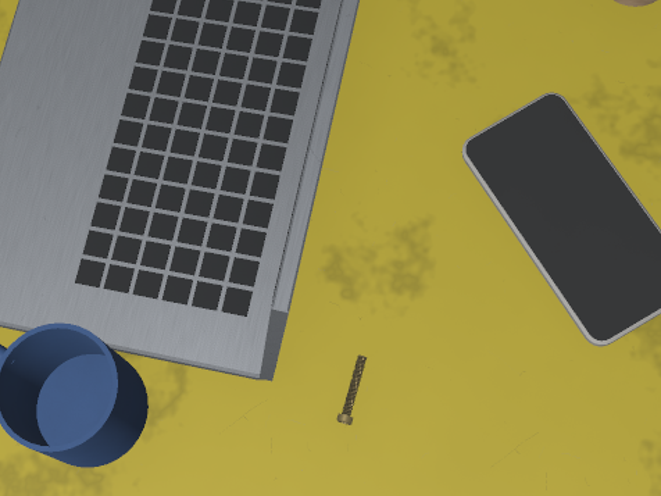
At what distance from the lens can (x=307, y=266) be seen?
2.468 ft

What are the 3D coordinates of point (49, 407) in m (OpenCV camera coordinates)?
(-0.172, 0.098, 0.735)

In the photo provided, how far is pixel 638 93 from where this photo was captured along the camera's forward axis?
0.77 metres

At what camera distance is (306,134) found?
30.10 inches

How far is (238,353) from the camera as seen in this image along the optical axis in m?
0.73

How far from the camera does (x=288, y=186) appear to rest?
75.5cm

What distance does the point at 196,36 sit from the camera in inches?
31.11

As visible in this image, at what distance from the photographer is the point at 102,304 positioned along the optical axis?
743mm

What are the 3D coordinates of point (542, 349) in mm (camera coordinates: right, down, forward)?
(125, 60, 727)

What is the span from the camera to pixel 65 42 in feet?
2.61

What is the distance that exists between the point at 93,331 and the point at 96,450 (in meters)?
0.09

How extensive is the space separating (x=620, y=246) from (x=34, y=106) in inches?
14.99

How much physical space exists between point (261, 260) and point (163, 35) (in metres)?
0.17
